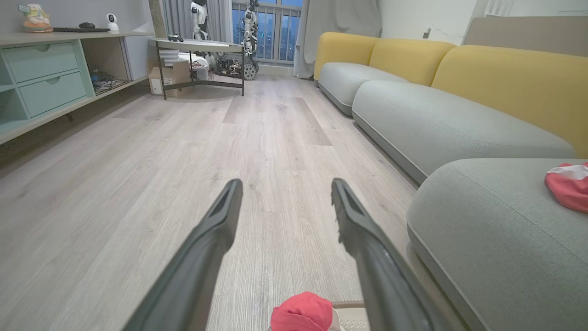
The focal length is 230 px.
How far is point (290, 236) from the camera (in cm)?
75.1
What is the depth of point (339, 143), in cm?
144.0
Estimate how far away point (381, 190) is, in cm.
102.7
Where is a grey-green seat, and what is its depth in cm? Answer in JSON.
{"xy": [499, 239], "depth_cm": 42.1}
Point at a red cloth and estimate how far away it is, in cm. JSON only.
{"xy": [303, 314], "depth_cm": 39.3}
